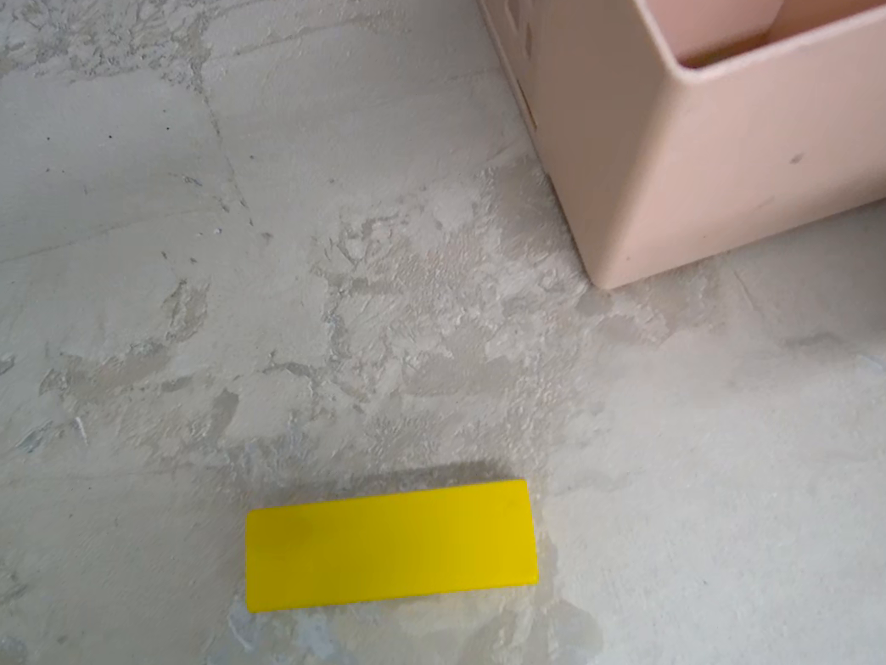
(1) I need to know which of the yellow plank at x=428, y=541 and the peach slotted plastic file organizer at x=757, y=74 is farther from the camera.
Solution: the yellow plank
(2) What is the maximum extent of the yellow plank at x=428, y=541 in millimetres?
Solution: 90 millimeters
